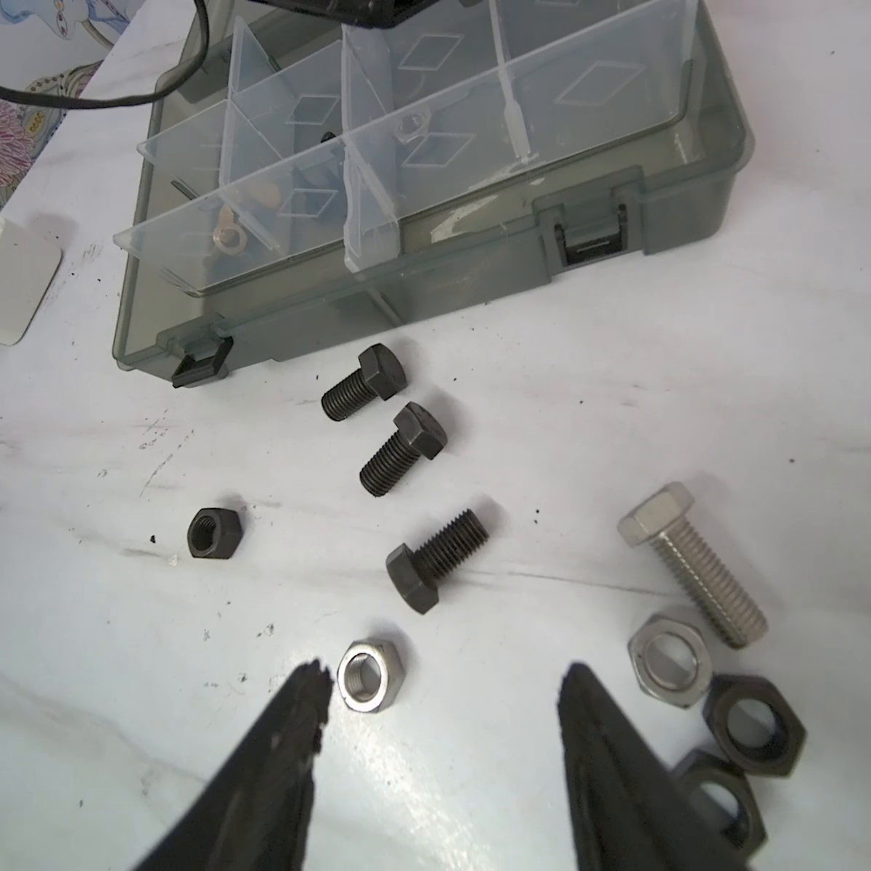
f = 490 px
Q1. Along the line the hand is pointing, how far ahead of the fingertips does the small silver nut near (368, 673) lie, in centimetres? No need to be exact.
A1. 8

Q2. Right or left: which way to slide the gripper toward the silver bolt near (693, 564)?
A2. right

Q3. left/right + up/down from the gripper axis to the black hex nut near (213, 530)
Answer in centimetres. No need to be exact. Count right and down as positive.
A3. (-11, 8)

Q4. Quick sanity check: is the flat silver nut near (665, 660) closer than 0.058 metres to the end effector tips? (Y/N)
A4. N

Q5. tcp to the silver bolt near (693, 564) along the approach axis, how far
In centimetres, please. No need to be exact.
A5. 6

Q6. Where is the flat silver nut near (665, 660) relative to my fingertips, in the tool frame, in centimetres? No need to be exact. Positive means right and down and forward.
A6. (8, 6, 5)

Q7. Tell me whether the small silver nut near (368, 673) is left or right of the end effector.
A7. left

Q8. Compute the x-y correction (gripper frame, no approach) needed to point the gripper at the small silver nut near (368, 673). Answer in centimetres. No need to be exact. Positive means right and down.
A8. (-3, 10)

